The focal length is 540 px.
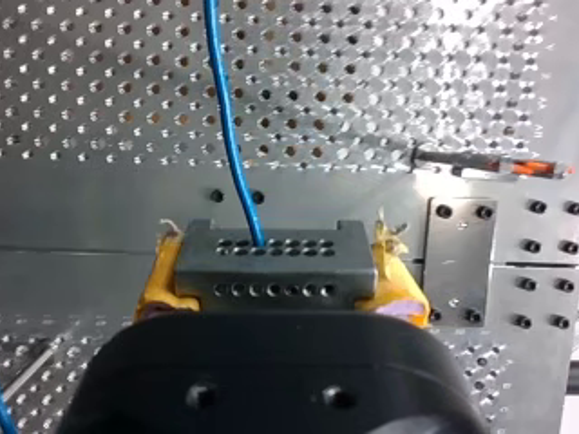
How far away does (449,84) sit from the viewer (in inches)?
15.73

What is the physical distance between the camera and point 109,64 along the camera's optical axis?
383 mm

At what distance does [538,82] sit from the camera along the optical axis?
15.87 inches

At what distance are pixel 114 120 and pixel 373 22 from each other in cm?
19.8

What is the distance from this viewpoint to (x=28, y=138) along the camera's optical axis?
388mm

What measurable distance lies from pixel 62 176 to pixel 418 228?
269 millimetres

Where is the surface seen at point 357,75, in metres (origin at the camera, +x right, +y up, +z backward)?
(0.049, 0.103, -0.395)

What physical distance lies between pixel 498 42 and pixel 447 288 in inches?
7.24

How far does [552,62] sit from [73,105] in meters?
0.35

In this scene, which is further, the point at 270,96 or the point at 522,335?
the point at 522,335

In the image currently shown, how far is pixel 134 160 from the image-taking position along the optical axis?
1.298ft

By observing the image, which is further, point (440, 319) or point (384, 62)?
point (440, 319)

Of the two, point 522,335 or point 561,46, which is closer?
point 561,46

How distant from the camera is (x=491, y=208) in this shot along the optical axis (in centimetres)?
40.8

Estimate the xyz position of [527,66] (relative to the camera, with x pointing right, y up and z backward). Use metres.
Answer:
(0.172, 0.109, -0.401)

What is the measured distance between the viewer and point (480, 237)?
414 mm

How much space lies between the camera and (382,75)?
0.40 meters

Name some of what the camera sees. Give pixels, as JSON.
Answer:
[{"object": "connector", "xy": [272, 259]}]
